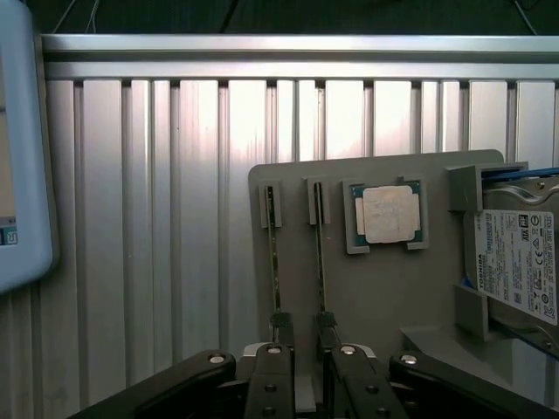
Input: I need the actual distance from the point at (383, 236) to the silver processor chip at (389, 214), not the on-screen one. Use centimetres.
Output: The distance separating the point at (383, 236) and the silver processor chip at (389, 214) is roughly 1.7 centimetres.
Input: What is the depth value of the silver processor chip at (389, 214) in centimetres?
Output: In this image, the depth of the silver processor chip at (389, 214) is roughly 26.3 centimetres.
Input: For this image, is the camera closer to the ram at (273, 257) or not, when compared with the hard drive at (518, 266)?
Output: no
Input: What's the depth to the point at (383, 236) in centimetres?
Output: The depth of the point at (383, 236) is 26.4 centimetres.
